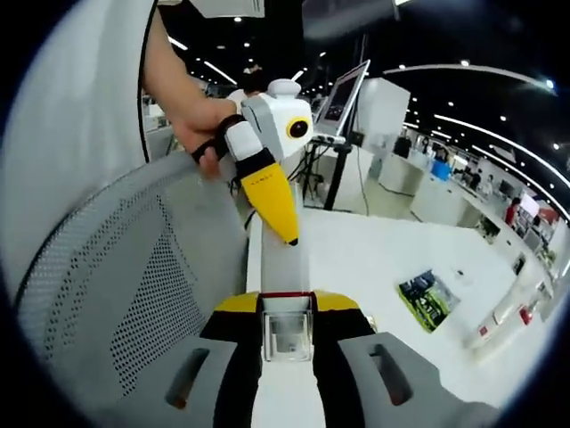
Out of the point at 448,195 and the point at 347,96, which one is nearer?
the point at 347,96

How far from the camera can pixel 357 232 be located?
0.424m

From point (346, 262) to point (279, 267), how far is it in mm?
257

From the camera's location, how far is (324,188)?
6.858 feet

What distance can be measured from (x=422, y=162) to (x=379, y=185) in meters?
1.087

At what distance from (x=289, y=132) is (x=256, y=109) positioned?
42 millimetres

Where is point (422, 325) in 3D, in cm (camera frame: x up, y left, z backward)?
(-18.7, -22.1, -20.2)

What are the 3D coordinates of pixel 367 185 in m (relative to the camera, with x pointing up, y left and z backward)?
(0.479, -1.542, -3.337)

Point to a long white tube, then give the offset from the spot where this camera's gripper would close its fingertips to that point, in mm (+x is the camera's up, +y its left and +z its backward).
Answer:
[283, 263], offset (24, 13, 21)

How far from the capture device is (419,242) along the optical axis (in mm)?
432

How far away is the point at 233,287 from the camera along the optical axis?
250mm

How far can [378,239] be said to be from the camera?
41.2 cm

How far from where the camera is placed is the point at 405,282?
0.946ft

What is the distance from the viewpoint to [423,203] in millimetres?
2353

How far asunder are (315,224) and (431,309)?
0.315 meters

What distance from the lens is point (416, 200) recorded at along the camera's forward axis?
250.9 centimetres

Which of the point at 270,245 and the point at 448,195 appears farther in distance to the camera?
the point at 448,195
